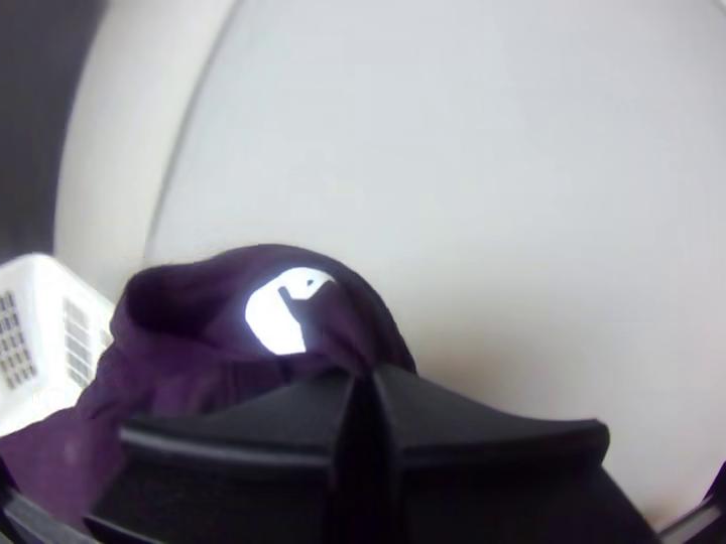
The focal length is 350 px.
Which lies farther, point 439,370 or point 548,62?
point 439,370

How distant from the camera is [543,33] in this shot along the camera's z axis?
0.444m

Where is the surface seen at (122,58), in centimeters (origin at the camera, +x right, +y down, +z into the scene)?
(-64.9, -58.2, 63.9)

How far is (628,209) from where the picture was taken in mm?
490

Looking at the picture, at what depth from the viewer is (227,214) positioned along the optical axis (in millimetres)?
682

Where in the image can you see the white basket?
[35,292]

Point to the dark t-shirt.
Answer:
(175,372)

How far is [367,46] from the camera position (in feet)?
1.725

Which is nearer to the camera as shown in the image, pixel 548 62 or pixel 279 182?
pixel 548 62

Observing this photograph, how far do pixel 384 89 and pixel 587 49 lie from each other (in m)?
0.390

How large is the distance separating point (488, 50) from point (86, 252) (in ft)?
3.942

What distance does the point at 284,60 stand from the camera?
56.4 cm

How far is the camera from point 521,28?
0.452 meters

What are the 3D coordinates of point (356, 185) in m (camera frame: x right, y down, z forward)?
(-0.012, -0.152, 0.603)

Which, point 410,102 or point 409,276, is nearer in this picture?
point 410,102

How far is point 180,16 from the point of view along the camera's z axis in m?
0.574

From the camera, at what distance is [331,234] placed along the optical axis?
2.094 feet

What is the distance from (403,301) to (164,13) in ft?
2.966

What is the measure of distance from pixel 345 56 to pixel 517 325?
58.5 cm
